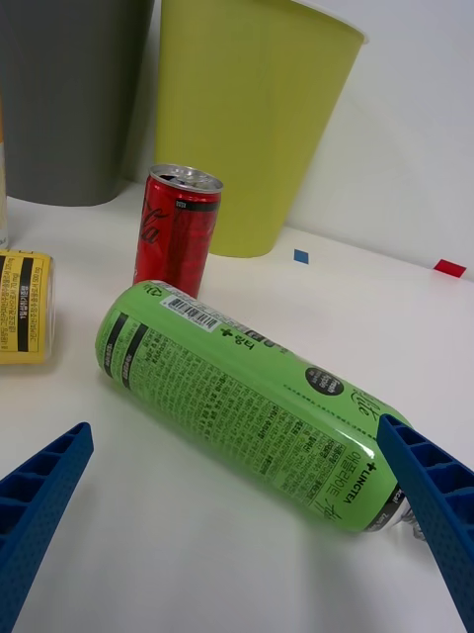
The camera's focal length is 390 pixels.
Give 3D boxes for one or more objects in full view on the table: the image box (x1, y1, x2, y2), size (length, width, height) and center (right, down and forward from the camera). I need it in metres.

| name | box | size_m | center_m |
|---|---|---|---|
| green beverage can | [96, 282, 413, 531] | [0.166, 0.041, 0.064] | [0.004, 0.049, 0.199] |

